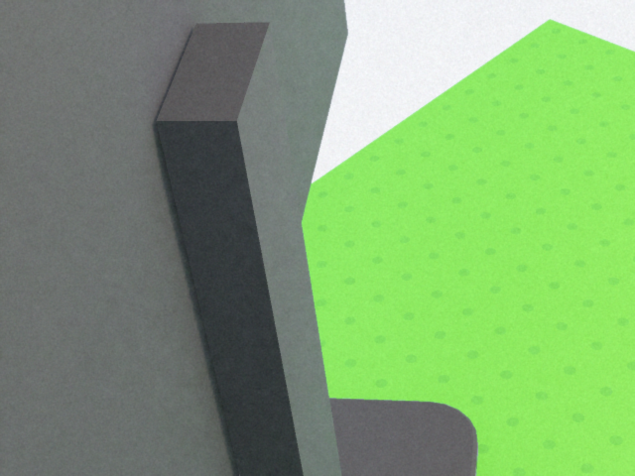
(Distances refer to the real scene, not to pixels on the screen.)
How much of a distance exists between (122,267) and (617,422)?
13.86 inches

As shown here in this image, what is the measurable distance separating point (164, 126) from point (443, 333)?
343 millimetres

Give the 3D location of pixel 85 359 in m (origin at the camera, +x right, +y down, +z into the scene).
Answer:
(-0.061, 0.032, 0.349)

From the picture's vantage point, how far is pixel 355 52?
2581 mm

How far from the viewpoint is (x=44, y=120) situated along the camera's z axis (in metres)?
0.32

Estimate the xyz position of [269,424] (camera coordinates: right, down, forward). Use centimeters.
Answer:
(-1.7, 6.8, 48.5)

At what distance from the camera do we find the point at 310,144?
0.64 metres

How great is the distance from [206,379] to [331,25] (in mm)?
283

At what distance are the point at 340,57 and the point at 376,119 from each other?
1.69 metres

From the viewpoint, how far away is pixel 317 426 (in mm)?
527

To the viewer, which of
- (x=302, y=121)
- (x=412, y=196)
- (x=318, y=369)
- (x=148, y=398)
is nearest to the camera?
(x=148, y=398)

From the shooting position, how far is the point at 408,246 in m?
0.77

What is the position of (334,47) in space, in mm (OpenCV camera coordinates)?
(9, -101, 704)

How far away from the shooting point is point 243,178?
16.14 inches

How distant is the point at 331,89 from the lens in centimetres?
69.7

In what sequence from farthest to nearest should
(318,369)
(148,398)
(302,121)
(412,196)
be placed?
(412,196) > (302,121) > (318,369) > (148,398)

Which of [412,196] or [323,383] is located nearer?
[323,383]

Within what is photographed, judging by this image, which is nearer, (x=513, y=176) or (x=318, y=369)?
(x=318, y=369)

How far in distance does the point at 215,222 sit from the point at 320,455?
149 millimetres

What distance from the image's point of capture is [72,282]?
339mm

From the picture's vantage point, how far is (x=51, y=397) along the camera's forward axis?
1.070ft

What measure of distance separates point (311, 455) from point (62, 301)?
8.05 inches
